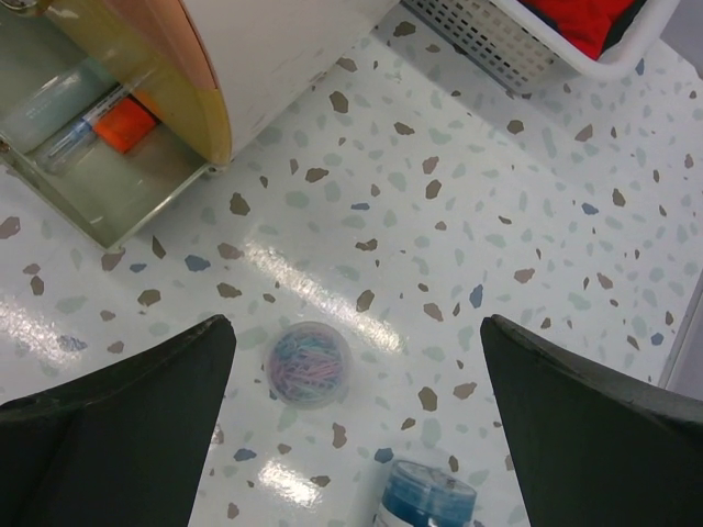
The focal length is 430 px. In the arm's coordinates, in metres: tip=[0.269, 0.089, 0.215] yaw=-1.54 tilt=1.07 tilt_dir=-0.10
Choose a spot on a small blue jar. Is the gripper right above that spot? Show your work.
Small blue jar: pixel (423, 496)
Where the gripper would land: (304, 336)
Offset right in the picture: about 0.081 m
Offset up in the picture: about -0.109 m
Picture right, in the arm's axes = (cos(yaw), sin(yaw)) = (cos(-1.54), sin(-1.54)) = (0.031, -1.000)
Picture up, in the arm's axes = (-sin(yaw), cos(yaw)) = (1.000, 0.031)
Move = offset right * picture right + offset up * picture up = 0.081 * (0.031, -1.000) + (-0.109) * (1.000, 0.031) = (-0.106, -0.084) m
New position = tip + move = (0.269, 0.089) + (-0.106, -0.084) = (0.163, 0.005) m
Length of the move = sqrt((-0.106)^2 + (-0.084)^2) = 0.135 m
Lined up (within 0.02 m)? 0.135 >= 0.02, so no
